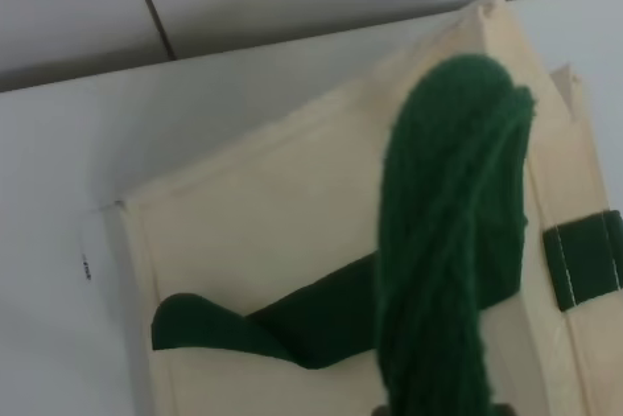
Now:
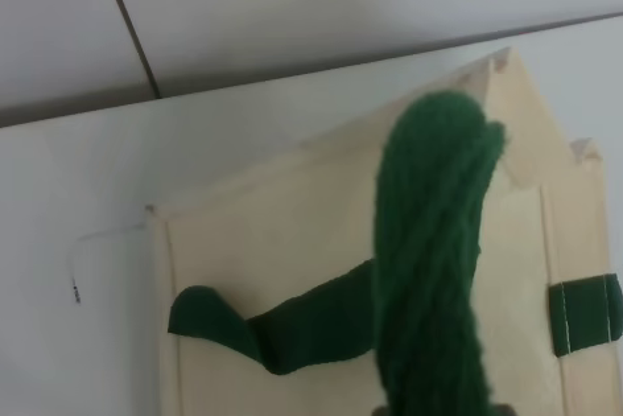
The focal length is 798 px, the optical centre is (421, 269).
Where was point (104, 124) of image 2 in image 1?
[113, 90]
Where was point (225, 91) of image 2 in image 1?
[241, 54]
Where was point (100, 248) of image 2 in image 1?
[109, 225]
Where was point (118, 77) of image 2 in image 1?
[127, 38]
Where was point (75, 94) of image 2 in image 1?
[83, 57]
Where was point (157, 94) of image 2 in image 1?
[171, 55]
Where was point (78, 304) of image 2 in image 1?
[86, 285]
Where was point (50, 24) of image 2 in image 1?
out of view
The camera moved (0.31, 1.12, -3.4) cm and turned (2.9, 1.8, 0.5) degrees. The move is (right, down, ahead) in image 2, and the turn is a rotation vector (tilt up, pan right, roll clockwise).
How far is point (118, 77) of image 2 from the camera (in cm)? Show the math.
In image 1: (127, 38)
Lens distortion: small
Without the rotation = (127, 38) rotated by (-2.9, -1.8, -0.5) degrees = (100, 81)
Shift in x = 100 - 118 = -18 px
Pixels from centre = 100 - 421 = -321 px
Depth = (focal length · move right - pixels from centre · move ahead) / shift = (798 · 0.31 - (-321) · (-3.4)) / (-18) = (247.38 - 1091.4) / (-18) = -844.02 / (-18) = 46.9 cm
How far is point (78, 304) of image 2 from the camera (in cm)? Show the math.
In image 1: (86, 285)
Lens distortion: small
Without the rotation = (86, 285) rotated by (-2.9, -1.8, -0.5) degrees = (56, 329)
Shift in y = 329 - 304 = 25 px
Pixels from centre = 329 - 269 = 60 px
Depth = (focal length · move down - pixels from centre · move ahead) / shift = (798 · 1.12 - 60 · (-3.4)) / 25 = (893.76 - (-204)) / 25 = 1097.76 / 25 = 43.9 cm
